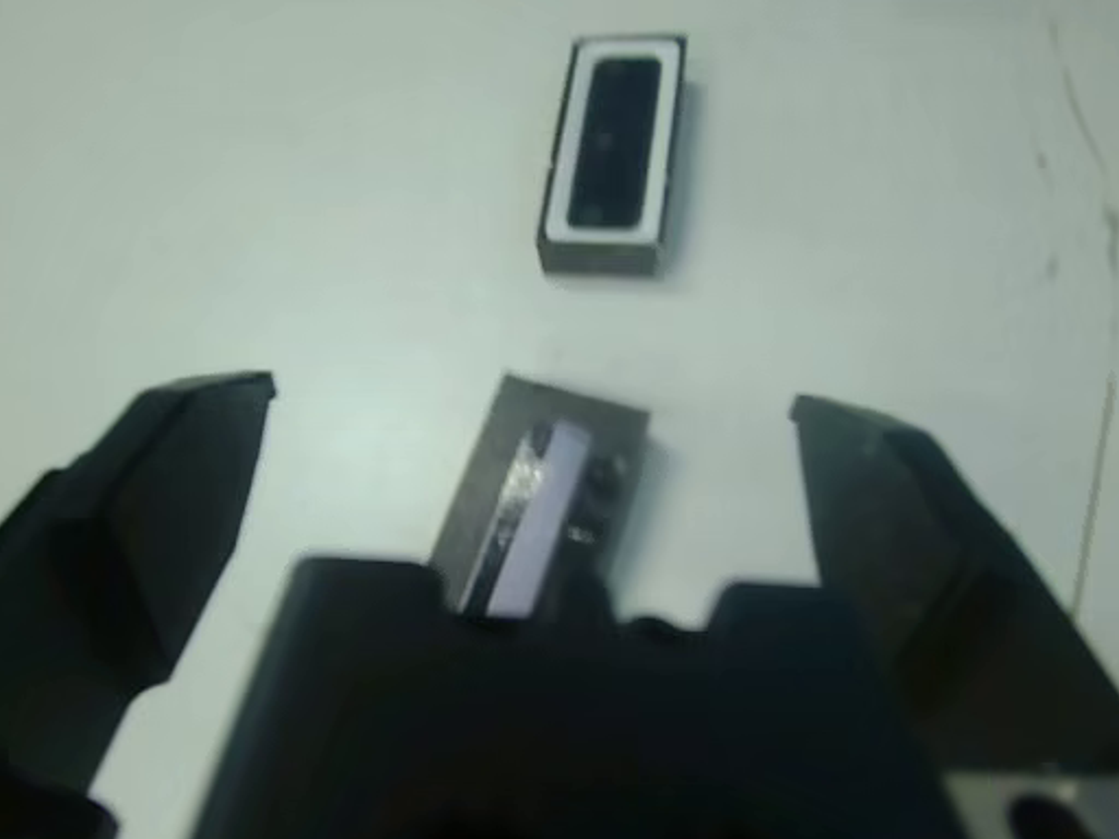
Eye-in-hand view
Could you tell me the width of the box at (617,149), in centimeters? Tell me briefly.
Side to side, the width of the box at (617,149) is about 4.7 centimeters.
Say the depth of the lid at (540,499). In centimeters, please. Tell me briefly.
The lid at (540,499) lies at roughly 20.9 centimeters from the camera.
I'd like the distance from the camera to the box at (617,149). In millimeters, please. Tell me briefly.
The camera sees the box at (617,149) at a depth of 249 millimeters.
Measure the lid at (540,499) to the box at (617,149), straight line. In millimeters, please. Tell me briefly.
Taking depth into account, the lid at (540,499) and the box at (617,149) are 141 millimeters apart.
